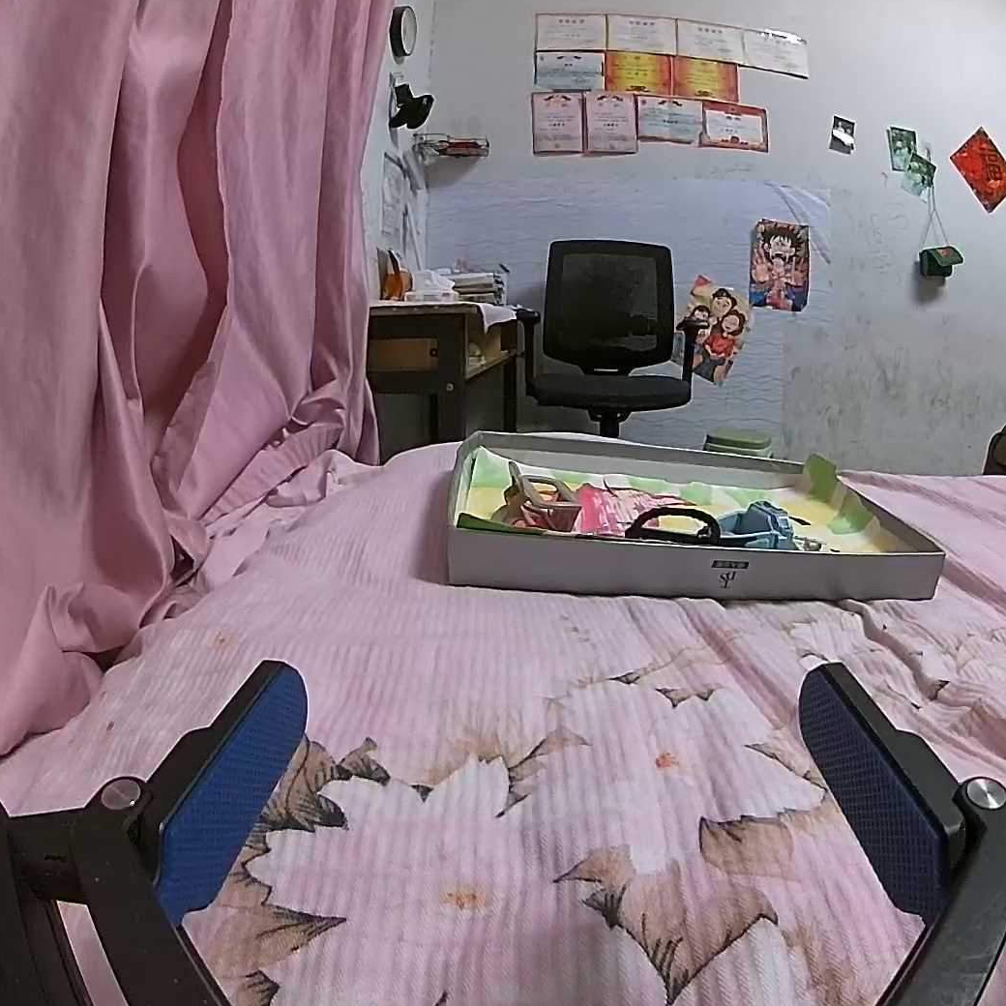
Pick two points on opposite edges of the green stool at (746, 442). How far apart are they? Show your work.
Physical size ~ 23.7 cm
Opposite edges: (705, 437), (771, 445)
Size in the image = sqrt((771 - 705)**2 + (445 - 437)**2) = 66 px
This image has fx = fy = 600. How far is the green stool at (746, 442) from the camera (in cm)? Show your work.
Distance from the camera = focal length * physical size / size in the image = 600 * 23.7 / 66 = 215.5 cm
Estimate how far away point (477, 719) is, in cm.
19.7
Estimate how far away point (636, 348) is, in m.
2.04
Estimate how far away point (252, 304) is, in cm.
81.2
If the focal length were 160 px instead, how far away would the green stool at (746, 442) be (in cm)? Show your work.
Distance from the camera = focal length * physical size / size in the image = 160 * 23.7 / 66 = 57.5 cm
